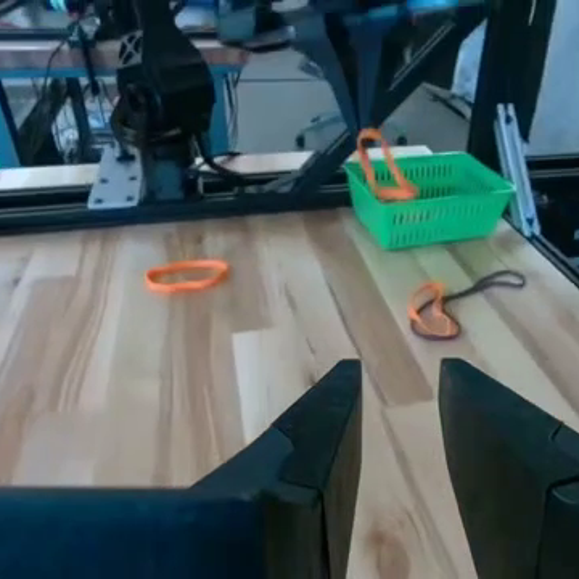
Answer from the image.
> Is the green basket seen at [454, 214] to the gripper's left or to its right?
Right.
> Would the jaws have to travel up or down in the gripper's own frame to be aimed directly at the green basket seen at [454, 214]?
Down.
